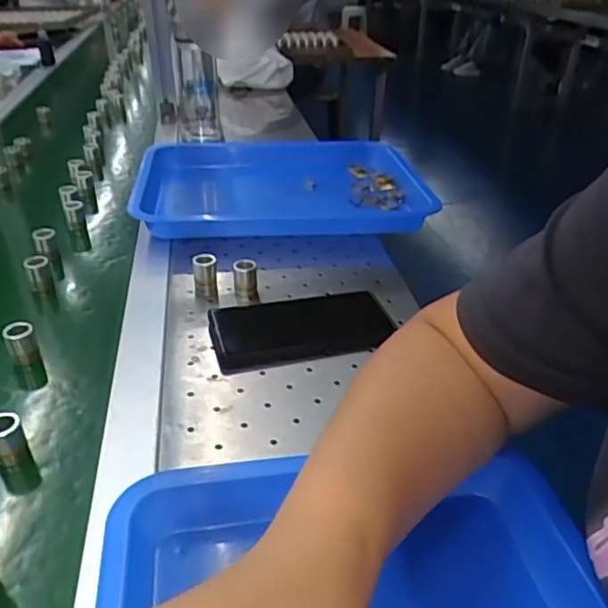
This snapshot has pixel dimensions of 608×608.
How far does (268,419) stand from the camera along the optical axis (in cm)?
44.1

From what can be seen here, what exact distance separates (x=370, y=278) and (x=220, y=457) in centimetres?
28.3

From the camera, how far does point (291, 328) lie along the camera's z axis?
524 mm

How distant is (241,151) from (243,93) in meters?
0.585

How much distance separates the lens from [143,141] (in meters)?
1.185

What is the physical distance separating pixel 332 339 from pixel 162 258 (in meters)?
0.281

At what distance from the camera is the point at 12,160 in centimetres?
90.9

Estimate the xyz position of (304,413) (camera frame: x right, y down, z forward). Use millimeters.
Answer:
(0, 83, 448)

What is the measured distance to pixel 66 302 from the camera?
2.007 feet

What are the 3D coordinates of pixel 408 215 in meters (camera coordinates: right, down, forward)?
(0.127, -0.107, 0.709)

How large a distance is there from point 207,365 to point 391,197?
0.428m

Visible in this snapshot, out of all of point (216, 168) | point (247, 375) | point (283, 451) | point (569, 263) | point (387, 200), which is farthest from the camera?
point (216, 168)

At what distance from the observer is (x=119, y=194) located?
84.1 cm

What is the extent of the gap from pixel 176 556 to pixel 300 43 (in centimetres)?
185.9

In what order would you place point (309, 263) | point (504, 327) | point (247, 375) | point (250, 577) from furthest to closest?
point (309, 263) → point (247, 375) → point (504, 327) → point (250, 577)

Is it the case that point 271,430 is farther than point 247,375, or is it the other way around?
point 247,375

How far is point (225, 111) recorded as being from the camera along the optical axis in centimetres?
126.2

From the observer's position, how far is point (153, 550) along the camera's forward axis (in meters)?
0.334

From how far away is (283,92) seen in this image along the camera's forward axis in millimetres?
1396

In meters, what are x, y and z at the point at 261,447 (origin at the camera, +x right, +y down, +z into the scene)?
(-0.030, 0.103, 0.418)

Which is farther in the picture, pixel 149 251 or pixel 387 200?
pixel 387 200

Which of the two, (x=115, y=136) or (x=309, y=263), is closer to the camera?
(x=309, y=263)

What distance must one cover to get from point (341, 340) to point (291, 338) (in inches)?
1.72
